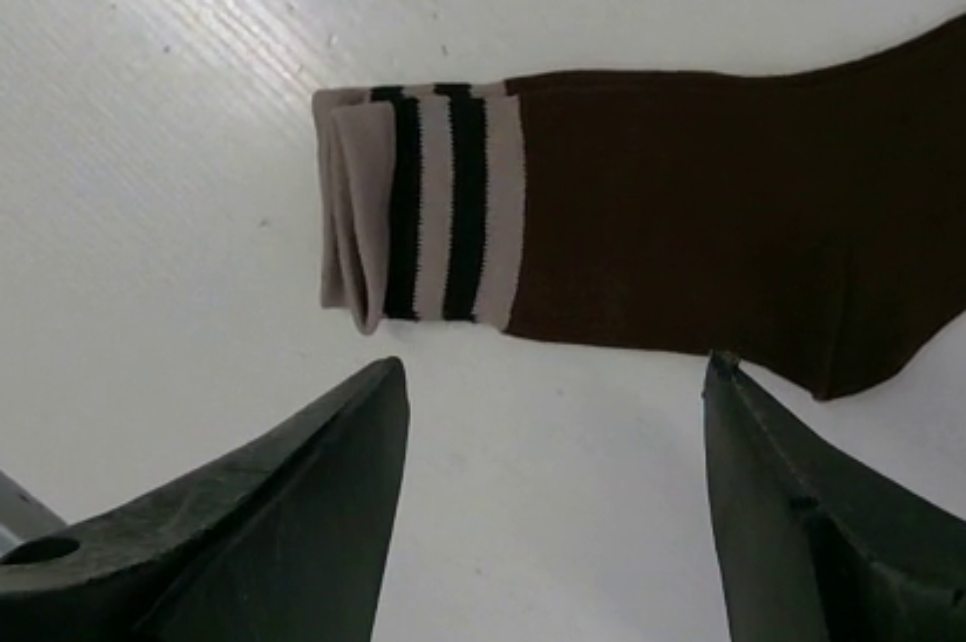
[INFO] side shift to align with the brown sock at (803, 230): right: 7.0 centimetres
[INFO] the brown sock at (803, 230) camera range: 27.8 centimetres
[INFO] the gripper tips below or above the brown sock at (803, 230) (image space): below
